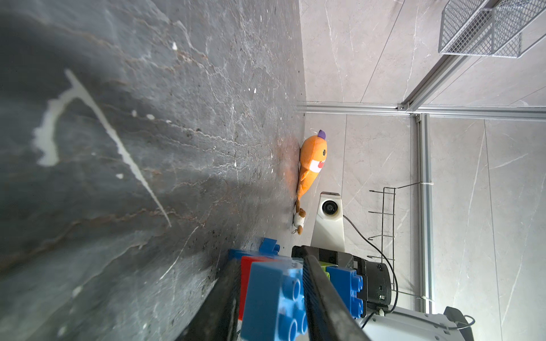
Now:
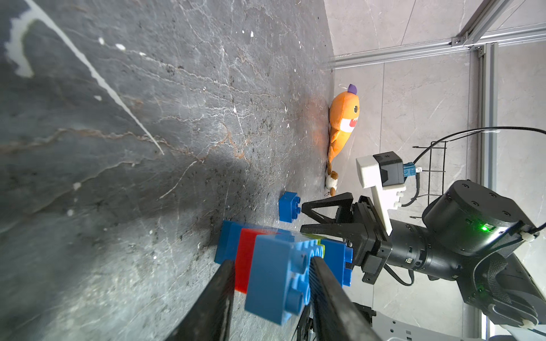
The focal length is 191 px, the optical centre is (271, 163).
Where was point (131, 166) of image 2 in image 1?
[138, 248]
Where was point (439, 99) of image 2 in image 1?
[389, 151]
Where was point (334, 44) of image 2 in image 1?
[307, 92]
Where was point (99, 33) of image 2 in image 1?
[134, 105]
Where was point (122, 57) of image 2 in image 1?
[150, 127]
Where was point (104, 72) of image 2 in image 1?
[131, 146]
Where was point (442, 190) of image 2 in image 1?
[392, 231]
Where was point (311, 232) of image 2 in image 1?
hidden
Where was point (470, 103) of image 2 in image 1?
[412, 158]
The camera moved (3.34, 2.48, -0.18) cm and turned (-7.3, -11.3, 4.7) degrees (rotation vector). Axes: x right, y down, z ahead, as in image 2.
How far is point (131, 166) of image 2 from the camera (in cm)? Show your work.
Match in image 1: (138, 248)
Lens distortion: small
With the camera's turn undone = (138, 248) rotated by (7.3, 11.3, -4.7) degrees = (197, 221)
Disparity in x = 197 - 131 = 66 px
Pixels from centre = 197 - 271 = -74 px
Depth = (focal length * move right - pixels from centre * move ahead) / disparity = (191 * 3.34 - (-74) * (-0.18)) / 66 = (637.94 - 13.32) / 66 = 624.62 / 66 = 9.5 cm
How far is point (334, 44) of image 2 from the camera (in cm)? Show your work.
Match in image 1: (307, 92)
Lens distortion: small, but non-square pixels can throw off triangulation
Estimated depth ~ 69.5 cm
